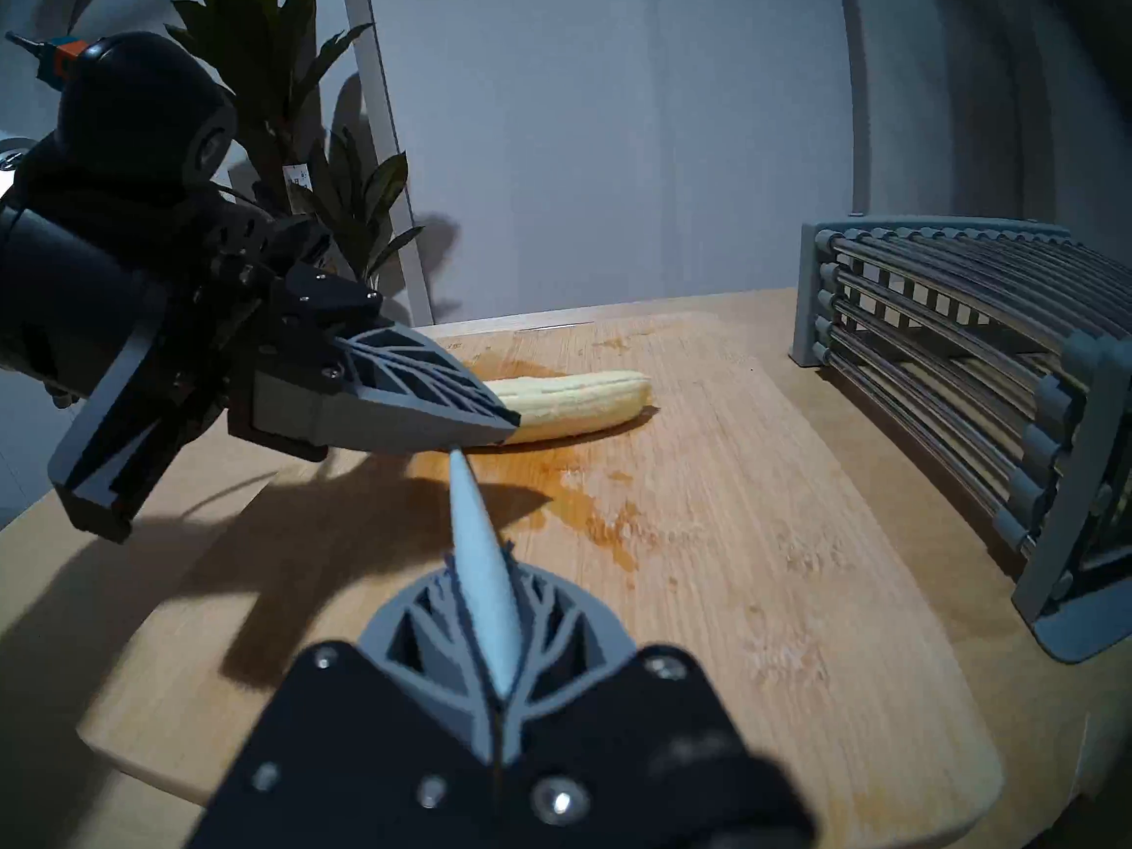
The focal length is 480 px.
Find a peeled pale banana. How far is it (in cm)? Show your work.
Pixel: (581, 397)
Edges: (567, 375), (575, 436)
Size in the image = √((575 - 567)² + (436 - 375)²) = 62 px
Actual size ≈ 2.8 cm
Depth = focal length × actual size / size in the image = 480 × 2.8 / 62 = 21.7 cm
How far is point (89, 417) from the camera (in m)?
0.098
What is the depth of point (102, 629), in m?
0.180
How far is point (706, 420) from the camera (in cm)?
22.0
